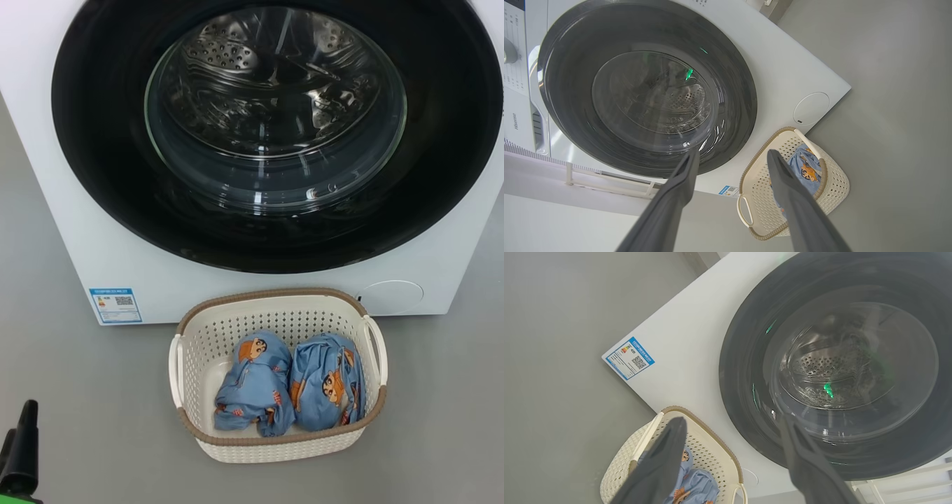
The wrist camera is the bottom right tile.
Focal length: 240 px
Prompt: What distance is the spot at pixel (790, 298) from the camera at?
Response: 361 millimetres

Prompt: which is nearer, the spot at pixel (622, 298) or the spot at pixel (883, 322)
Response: The spot at pixel (883, 322)

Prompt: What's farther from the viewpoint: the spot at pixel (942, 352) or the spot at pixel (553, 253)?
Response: The spot at pixel (553, 253)

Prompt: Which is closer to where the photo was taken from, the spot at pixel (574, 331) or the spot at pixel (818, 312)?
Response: The spot at pixel (818, 312)

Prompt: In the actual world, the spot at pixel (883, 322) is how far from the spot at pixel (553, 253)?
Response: 727 millimetres

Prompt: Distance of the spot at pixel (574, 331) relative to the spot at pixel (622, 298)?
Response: 204 millimetres

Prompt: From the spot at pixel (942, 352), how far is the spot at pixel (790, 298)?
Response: 260 millimetres

